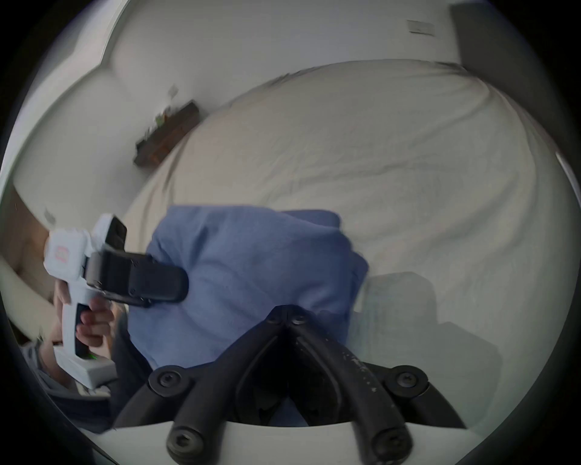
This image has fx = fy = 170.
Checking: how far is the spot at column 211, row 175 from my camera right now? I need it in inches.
around 12.4 inches
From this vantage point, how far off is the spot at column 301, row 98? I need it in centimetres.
around 38.5 centimetres
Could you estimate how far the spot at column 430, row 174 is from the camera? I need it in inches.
around 5.1 inches
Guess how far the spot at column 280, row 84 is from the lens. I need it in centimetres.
around 70.9 centimetres
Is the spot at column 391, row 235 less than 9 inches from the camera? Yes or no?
yes
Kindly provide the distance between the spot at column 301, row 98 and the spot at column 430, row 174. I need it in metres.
around 0.424 metres
